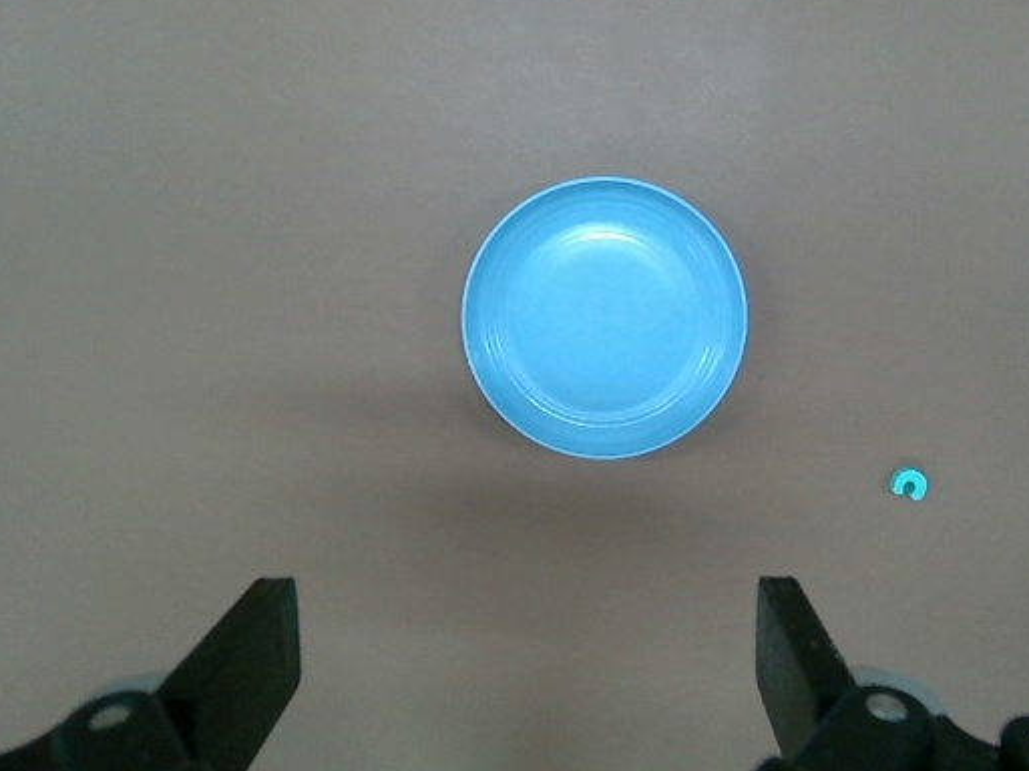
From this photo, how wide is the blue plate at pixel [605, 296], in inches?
7.8 in

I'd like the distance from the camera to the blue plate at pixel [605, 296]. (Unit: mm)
558 mm

